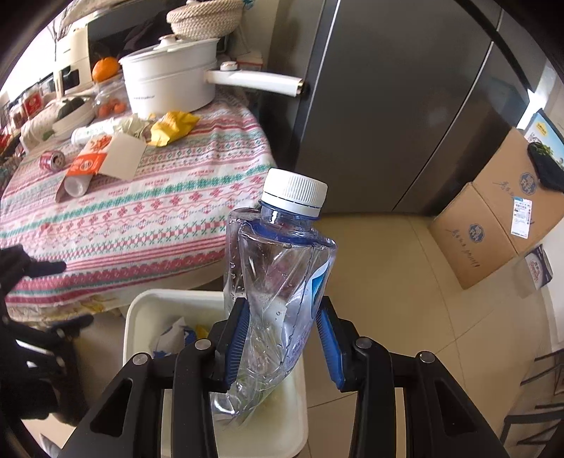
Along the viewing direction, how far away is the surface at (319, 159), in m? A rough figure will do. 0.46 metres.
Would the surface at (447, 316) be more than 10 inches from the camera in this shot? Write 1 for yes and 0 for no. 1
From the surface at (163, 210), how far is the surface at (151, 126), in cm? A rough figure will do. 24 centimetres.
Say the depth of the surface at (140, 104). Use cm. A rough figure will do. 31 centimetres.
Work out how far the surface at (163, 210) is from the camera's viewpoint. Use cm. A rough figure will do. 25 centimetres.
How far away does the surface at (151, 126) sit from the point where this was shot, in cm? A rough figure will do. 33 centimetres.
